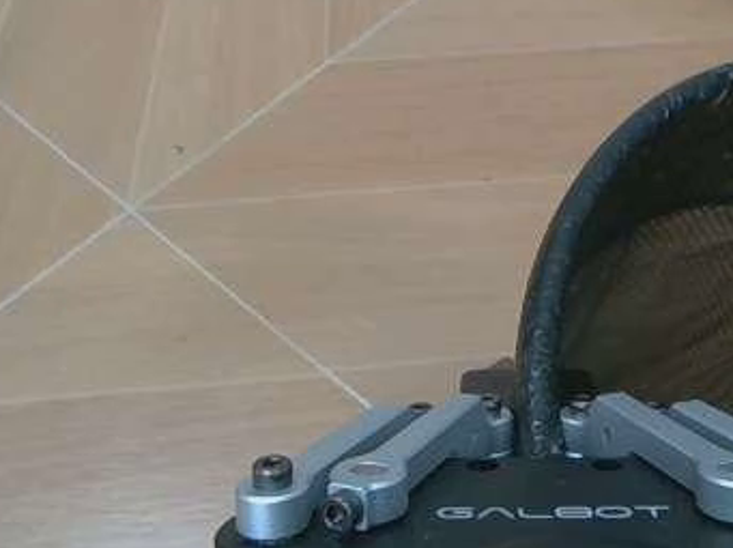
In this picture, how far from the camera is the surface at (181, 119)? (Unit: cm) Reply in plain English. Along the camera's viewing axis, the surface at (181, 119) is 68.0 cm out.
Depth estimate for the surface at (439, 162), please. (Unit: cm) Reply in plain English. The distance from the camera to the surface at (439, 162) is 63.1 cm.
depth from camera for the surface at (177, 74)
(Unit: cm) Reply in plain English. The camera sees the surface at (177, 74) at a depth of 70.9 cm.
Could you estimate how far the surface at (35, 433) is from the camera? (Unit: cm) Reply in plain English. Measured from the camera, the surface at (35, 433) is 54.0 cm away.
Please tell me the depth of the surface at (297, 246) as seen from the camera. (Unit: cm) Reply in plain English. In camera coordinates, the surface at (297, 246) has a depth of 59.9 cm.
